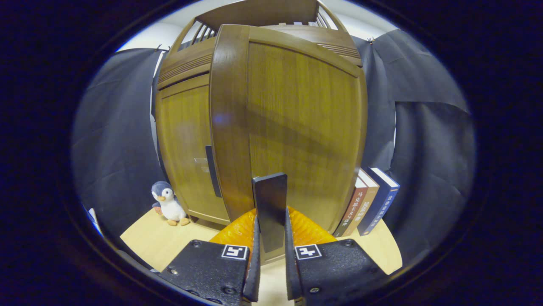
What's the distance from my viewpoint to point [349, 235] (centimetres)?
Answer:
About 18.0 centimetres.
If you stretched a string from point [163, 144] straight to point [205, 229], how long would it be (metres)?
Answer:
Around 0.193 metres, point to point.
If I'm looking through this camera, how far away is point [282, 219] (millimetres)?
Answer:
The camera is 107 millimetres from point [282, 219].
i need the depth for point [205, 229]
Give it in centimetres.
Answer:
That's 20.6 centimetres.
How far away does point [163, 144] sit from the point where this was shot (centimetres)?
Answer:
The camera is 15.0 centimetres from point [163, 144].
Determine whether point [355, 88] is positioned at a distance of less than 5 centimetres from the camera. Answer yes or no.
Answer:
No.
